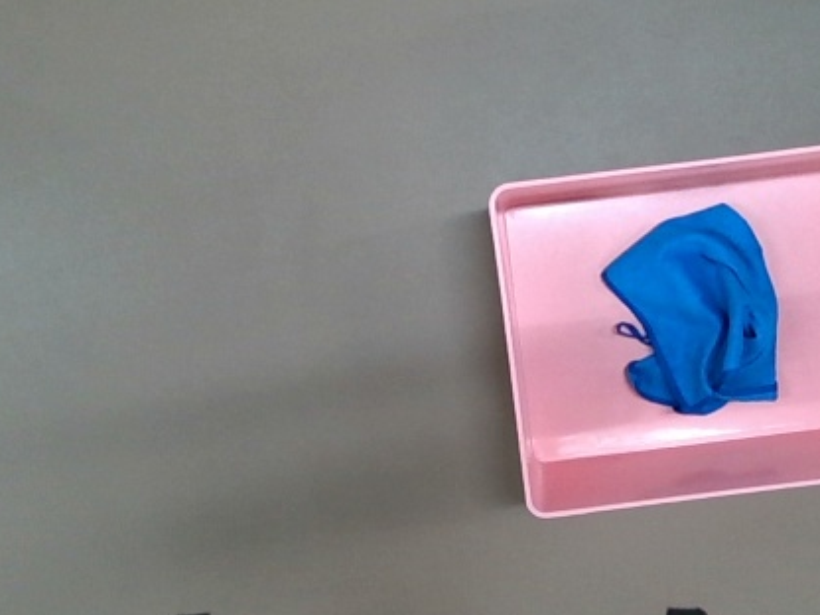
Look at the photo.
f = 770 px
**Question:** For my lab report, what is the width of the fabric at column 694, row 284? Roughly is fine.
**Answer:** About 12 cm

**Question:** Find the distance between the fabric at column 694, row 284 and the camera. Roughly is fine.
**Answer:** About 60 cm

